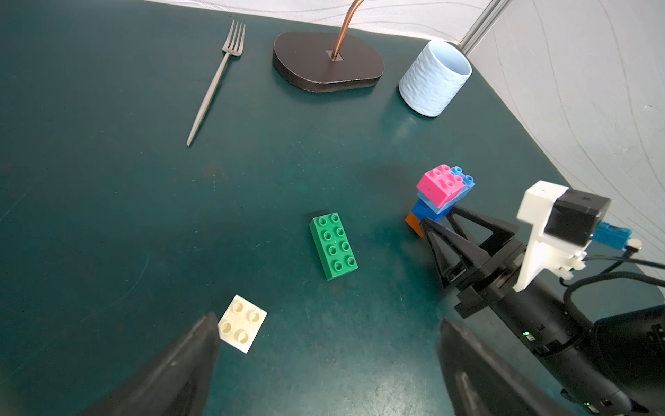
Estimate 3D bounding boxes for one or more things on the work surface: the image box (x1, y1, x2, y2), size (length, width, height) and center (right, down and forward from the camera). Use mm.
1. green toy brick: [309, 213, 358, 281], [62, 33, 22], [-1, 39, 257] mm

